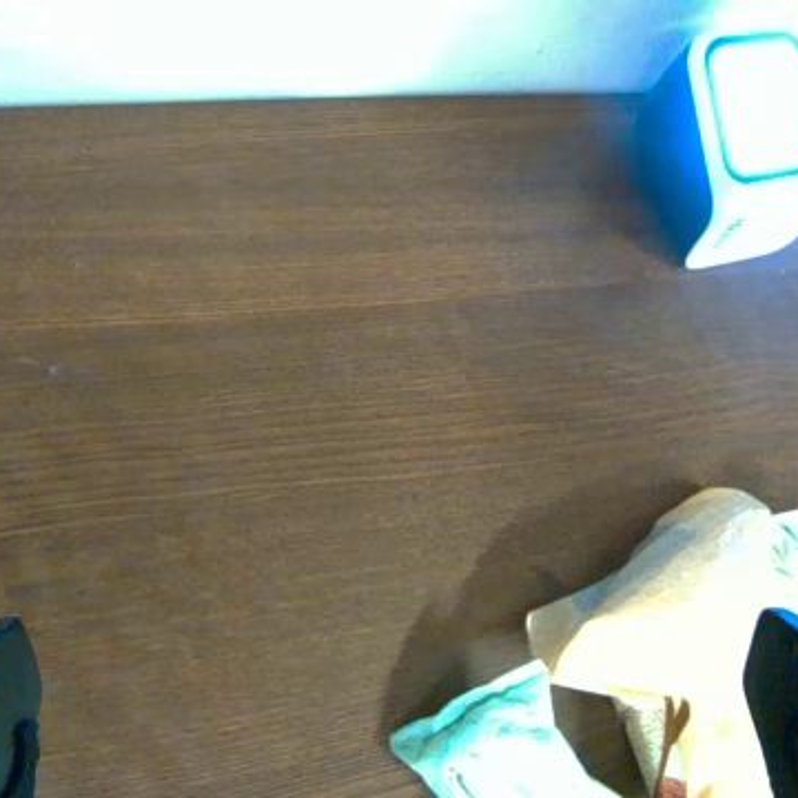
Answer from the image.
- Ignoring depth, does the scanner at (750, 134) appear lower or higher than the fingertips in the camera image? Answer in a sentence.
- In the camera image, the scanner at (750, 134) appears higher than the fingertips.
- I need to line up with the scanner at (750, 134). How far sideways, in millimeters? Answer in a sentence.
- Centering the tool tip on the scanner at (750, 134) calls for a sideways translation of 207mm to the right.
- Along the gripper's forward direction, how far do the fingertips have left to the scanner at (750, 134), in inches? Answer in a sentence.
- In the gripper's forward direction, the gap from the tips to the scanner at (750, 134) measures 14.8in.
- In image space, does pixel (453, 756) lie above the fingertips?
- No.
